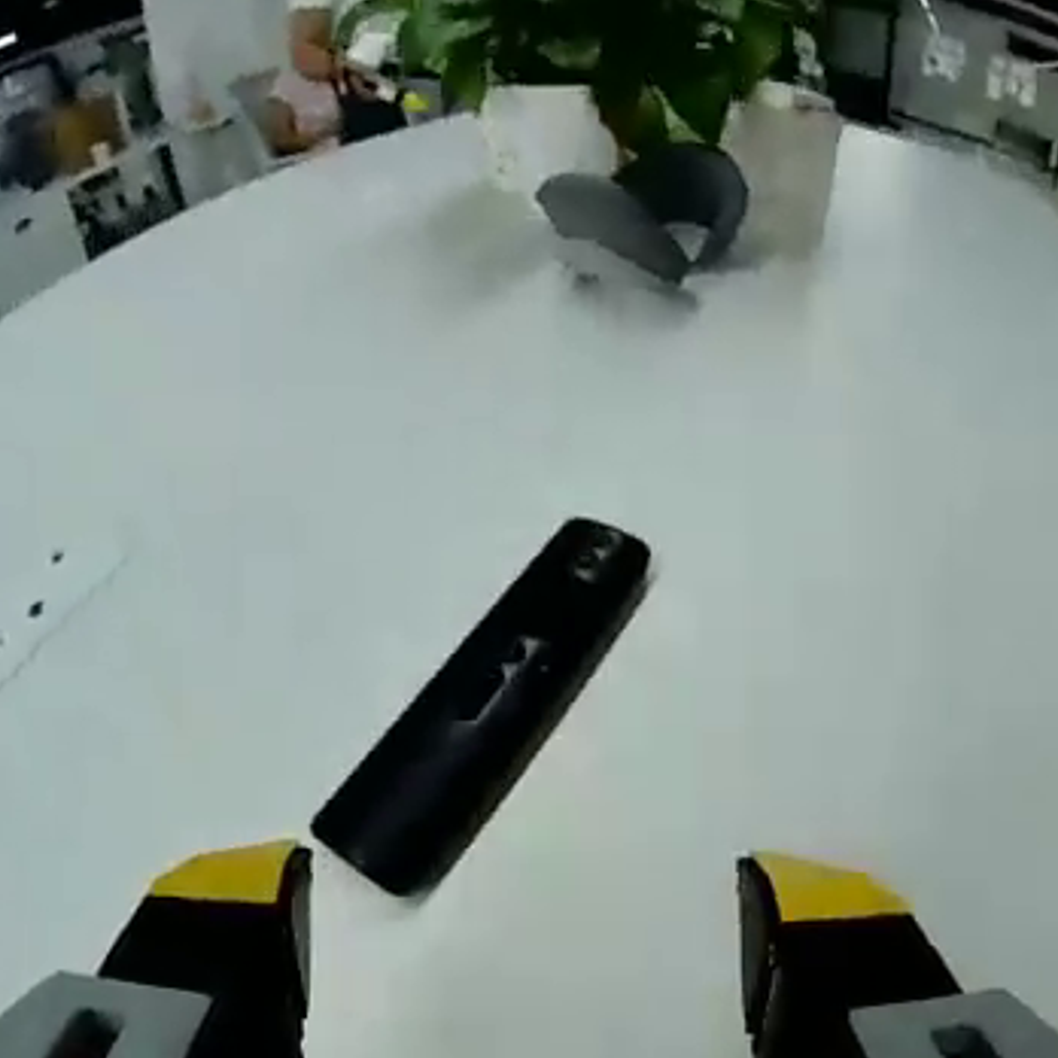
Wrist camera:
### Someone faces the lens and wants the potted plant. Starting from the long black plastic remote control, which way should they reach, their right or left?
left

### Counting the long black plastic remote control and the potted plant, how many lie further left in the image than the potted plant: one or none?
one

